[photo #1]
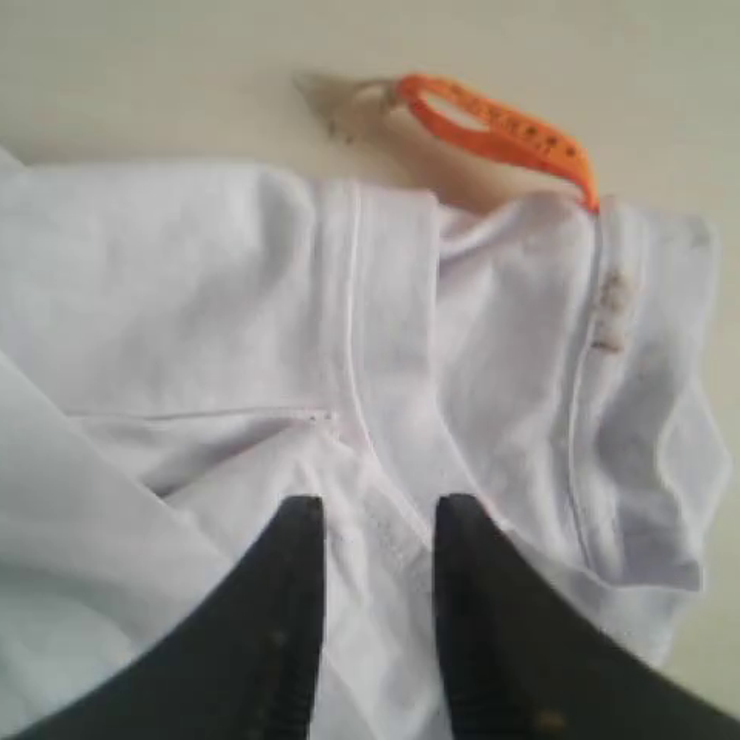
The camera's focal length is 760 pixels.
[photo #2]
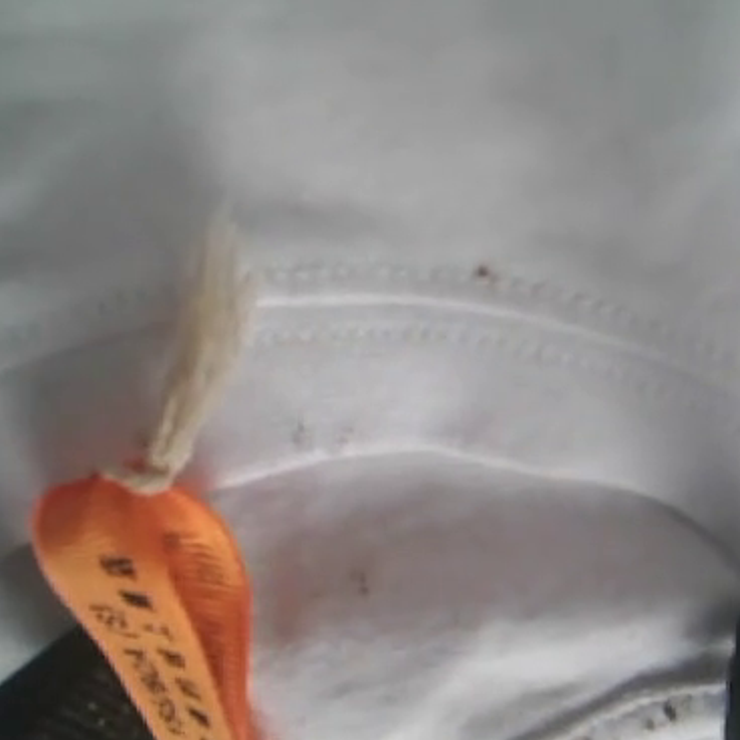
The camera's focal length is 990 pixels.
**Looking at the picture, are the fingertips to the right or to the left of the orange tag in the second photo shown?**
Right

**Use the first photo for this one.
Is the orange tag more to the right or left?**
Right

